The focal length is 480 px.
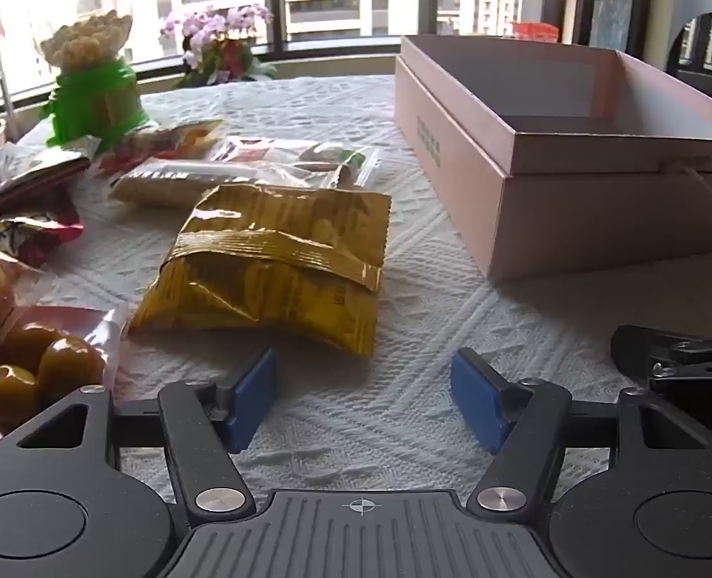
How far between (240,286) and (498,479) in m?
0.124

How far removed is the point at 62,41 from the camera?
267mm

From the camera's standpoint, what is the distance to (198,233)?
18.6 cm

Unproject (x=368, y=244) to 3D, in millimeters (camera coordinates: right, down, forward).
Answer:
(5, -18, 193)

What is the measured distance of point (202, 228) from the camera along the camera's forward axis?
18.7 centimetres

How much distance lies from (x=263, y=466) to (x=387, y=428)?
40mm

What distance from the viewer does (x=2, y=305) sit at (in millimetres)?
152

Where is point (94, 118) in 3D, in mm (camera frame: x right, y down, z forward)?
(-198, -124, 302)

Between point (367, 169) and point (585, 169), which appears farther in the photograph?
point (367, 169)

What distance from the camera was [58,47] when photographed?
10.57 inches

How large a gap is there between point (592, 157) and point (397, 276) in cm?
9.6

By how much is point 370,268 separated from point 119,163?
0.199 meters

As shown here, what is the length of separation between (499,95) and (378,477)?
30.4 cm

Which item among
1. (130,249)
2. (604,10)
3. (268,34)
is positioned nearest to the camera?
(130,249)

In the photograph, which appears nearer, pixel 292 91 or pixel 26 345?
pixel 26 345

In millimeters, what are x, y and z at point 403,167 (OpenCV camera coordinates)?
(29, -74, 283)

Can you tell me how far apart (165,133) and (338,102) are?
0.516 feet

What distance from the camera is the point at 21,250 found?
0.204m

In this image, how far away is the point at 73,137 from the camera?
304mm

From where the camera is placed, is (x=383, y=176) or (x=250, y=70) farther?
(x=250, y=70)

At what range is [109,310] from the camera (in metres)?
0.185

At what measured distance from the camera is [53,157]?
0.802ft

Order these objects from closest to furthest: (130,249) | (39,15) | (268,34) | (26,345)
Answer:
(26,345), (130,249), (39,15), (268,34)
